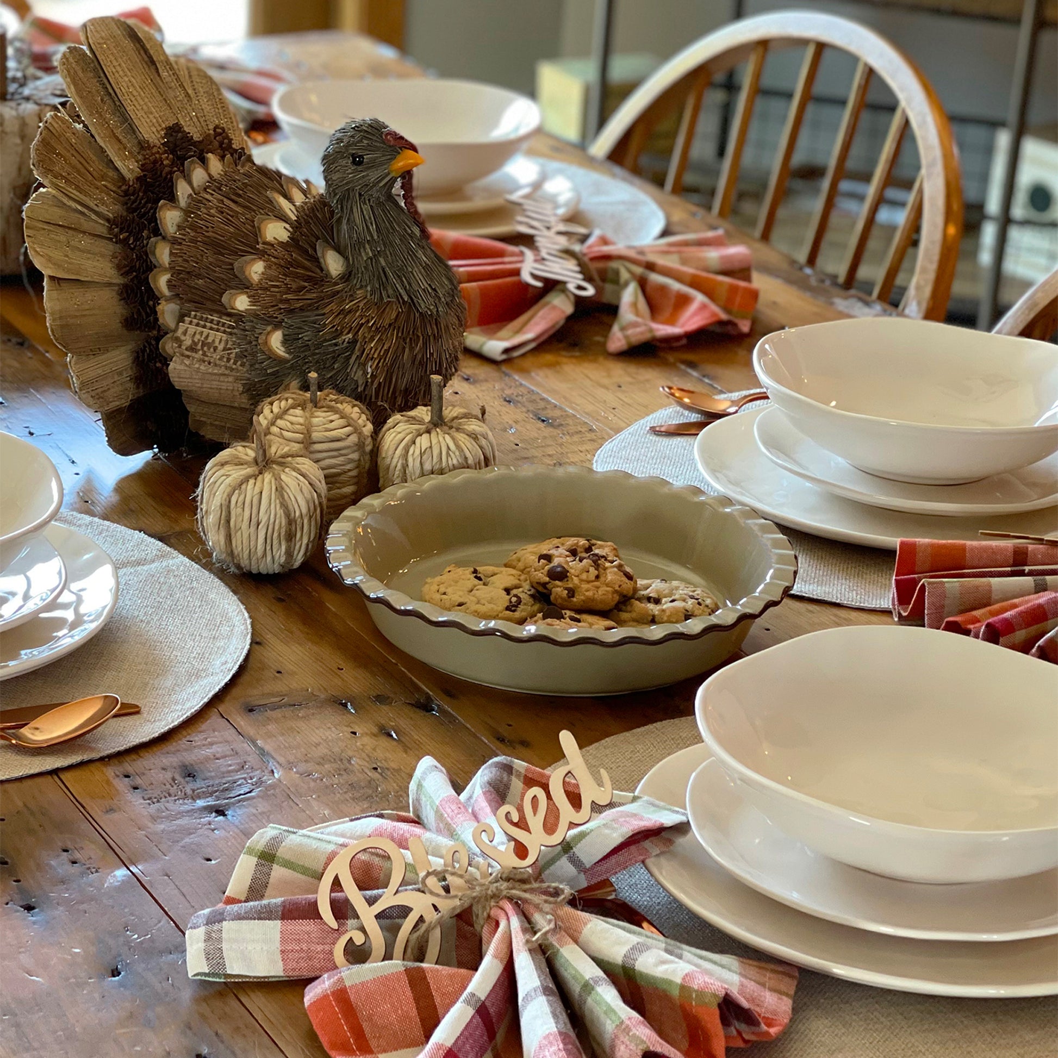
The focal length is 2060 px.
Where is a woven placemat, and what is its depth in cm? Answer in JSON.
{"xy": [811, 552], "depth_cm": 121.0}
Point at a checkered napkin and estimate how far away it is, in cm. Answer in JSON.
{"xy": [621, 280], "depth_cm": 156.6}
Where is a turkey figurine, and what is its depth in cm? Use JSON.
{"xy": [225, 256], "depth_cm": 123.3}
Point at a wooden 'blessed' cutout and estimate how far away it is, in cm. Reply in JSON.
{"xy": [458, 860], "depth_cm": 89.3}
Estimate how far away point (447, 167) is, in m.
1.677
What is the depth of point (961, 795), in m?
0.963
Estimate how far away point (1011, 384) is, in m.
1.308
